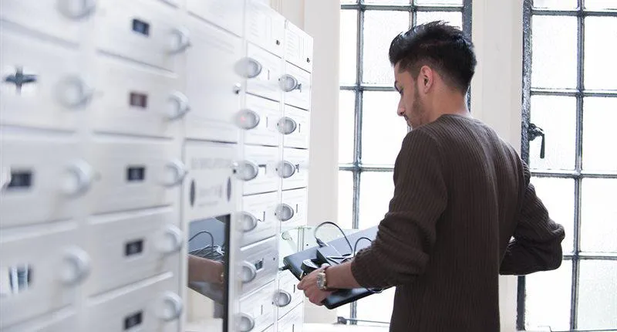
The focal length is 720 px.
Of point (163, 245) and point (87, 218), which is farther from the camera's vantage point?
point (163, 245)

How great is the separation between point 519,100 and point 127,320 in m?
1.80

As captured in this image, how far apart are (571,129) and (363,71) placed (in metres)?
0.77

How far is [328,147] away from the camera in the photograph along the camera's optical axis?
2.45 m

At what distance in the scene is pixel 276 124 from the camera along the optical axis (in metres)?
1.61

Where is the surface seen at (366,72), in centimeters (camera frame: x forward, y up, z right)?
(260, 34, 21)

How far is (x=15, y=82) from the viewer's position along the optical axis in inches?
28.6

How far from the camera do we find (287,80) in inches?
64.6

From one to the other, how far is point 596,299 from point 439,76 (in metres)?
1.53

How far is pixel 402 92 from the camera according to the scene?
150 centimetres

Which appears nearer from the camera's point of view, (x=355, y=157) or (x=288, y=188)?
(x=288, y=188)

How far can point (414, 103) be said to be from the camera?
1.47 meters

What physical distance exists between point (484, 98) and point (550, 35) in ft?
1.24

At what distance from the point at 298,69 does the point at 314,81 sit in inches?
26.7

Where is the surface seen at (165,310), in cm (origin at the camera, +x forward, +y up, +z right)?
(106, -21, -21)

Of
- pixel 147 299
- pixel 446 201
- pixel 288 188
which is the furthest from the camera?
pixel 288 188

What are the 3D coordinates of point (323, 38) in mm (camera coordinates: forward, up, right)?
(2428, 432, 51)

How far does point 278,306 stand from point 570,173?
137 centimetres

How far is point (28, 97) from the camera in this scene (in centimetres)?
74

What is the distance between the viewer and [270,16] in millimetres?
1530

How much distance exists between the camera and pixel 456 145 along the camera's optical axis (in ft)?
4.40

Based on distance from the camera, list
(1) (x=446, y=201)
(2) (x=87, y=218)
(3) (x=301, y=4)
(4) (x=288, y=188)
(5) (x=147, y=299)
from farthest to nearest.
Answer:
(3) (x=301, y=4)
(4) (x=288, y=188)
(1) (x=446, y=201)
(5) (x=147, y=299)
(2) (x=87, y=218)

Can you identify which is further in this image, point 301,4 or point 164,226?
point 301,4
